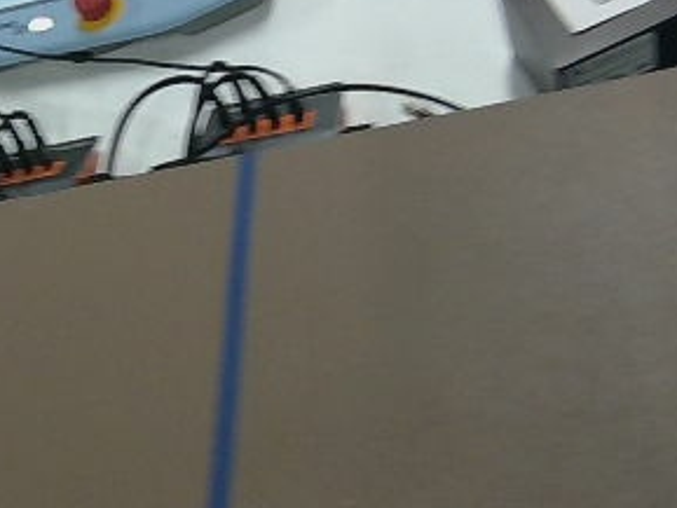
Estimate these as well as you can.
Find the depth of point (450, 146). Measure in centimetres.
approx. 52.1 centimetres
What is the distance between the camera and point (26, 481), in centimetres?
approx. 48.8 centimetres
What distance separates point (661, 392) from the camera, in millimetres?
approx. 440 millimetres
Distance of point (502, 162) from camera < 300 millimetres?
no
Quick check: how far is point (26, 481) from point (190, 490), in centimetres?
approx. 8.0 centimetres
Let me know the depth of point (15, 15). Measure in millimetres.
approx. 790 millimetres
